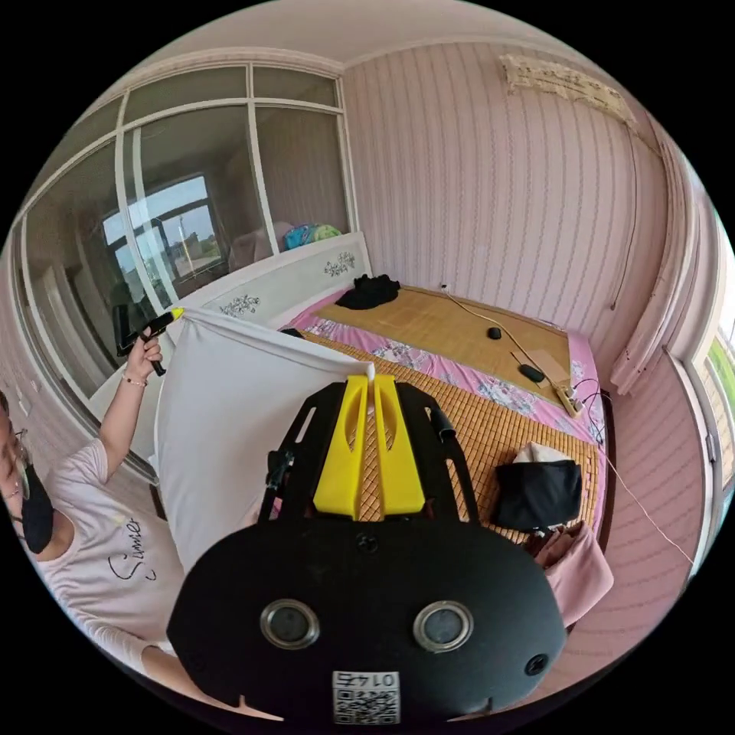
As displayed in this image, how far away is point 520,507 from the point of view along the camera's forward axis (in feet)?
1.531

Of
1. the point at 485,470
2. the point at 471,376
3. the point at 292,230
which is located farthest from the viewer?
the point at 292,230

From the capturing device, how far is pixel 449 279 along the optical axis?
1663mm

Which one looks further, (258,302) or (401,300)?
(401,300)

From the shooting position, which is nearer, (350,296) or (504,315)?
(504,315)

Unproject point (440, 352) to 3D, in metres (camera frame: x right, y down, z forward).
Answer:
(0.385, -0.139, 1.148)

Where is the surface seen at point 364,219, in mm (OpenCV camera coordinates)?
(-56, -1506, 1736)

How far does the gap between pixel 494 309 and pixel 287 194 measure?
2616 mm

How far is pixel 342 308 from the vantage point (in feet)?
5.422

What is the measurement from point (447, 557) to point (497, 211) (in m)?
1.827

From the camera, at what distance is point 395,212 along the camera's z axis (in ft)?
5.050

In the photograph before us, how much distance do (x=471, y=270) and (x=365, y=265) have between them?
1.014 meters

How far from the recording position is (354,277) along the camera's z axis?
1.921 metres

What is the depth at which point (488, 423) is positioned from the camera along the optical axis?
791 mm

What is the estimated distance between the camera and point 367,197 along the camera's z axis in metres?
1.571

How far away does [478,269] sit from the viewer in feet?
4.794

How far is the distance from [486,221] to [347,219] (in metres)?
1.296

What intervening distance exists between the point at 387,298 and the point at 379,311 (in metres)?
0.218

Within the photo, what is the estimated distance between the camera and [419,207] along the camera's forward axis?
1402 mm

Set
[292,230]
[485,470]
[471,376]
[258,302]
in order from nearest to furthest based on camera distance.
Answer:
[485,470], [471,376], [258,302], [292,230]

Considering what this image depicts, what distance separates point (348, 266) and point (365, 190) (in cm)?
75.6

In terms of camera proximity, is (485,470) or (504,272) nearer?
(485,470)

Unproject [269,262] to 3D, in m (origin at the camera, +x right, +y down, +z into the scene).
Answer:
(-0.708, -0.809, 1.295)
